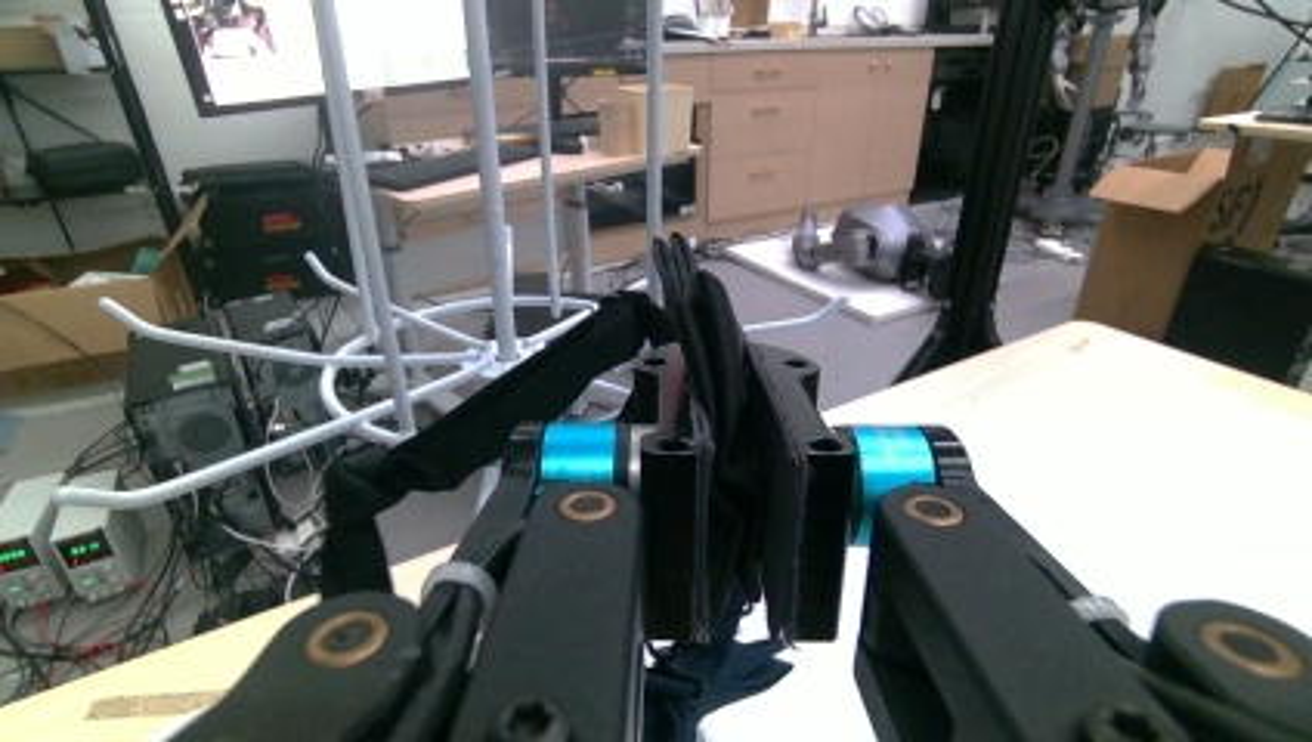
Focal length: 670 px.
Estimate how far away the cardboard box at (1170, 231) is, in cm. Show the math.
Real size ≈ 49.3 cm
Edges: (1104, 221), (1269, 247)
Size in pixels = √((1269 - 1104)² + (247 - 221)²) = 167 px
Depth = focal length × real size / size in pixels = 670 × 49.3 / 167 = 197.8 cm
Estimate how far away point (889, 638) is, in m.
0.074
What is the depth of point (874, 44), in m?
3.058
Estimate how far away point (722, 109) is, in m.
2.815
